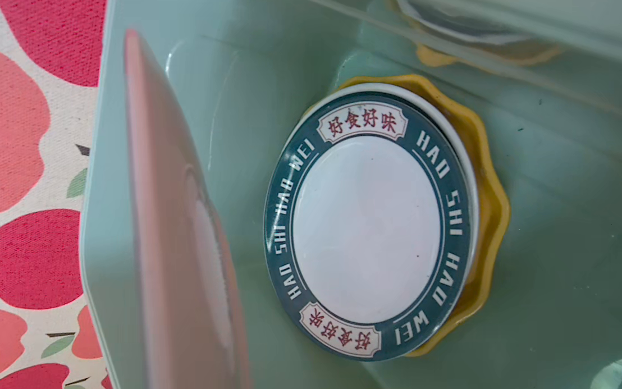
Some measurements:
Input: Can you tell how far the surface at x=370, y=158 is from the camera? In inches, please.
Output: 11.7 inches
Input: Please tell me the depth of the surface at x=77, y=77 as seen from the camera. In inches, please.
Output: 13.0 inches
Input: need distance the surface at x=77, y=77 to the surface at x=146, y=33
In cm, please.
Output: 14.9 centimetres
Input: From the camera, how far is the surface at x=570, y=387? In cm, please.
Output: 23.4 centimetres
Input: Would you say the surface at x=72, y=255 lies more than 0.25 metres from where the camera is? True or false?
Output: true
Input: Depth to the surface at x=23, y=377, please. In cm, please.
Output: 54.6 centimetres
